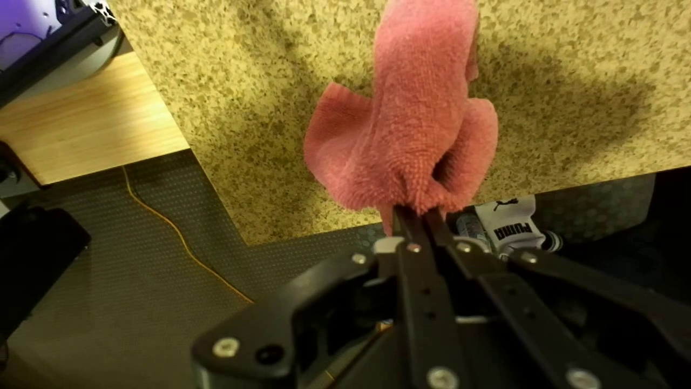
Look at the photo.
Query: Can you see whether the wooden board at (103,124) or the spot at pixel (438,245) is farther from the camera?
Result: the wooden board at (103,124)
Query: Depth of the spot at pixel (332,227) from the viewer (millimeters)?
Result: I'd estimate 410 mm.
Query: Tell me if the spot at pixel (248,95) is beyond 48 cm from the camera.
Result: No.
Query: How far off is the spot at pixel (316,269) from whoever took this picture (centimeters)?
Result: 11.5 cm from the camera.
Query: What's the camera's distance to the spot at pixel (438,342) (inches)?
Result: Looks like 3.1 in.
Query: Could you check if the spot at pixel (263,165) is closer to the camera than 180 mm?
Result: No.
